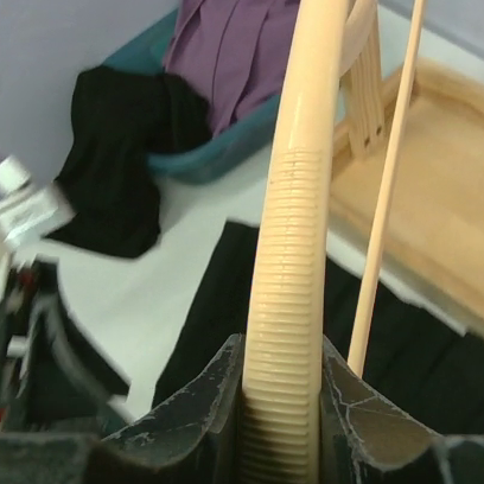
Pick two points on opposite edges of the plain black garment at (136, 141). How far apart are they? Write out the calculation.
Physical span ≈ 23.5 cm
Edges: (114, 255), (149, 76)
Span in the image = √((149 - 114)² + (255 - 76)²) = 182 px
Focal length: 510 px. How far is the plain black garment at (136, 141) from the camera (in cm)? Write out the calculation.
Depth = focal length · physical span / span in the image = 510 · 23.5 / 182 = 65.9 cm
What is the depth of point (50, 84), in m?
0.67
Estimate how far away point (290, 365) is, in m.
0.10
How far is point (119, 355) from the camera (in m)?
0.58
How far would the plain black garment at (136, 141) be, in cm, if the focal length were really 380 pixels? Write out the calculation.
Depth = focal length · physical span / span in the image = 380 · 23.5 / 182 = 49.1 cm
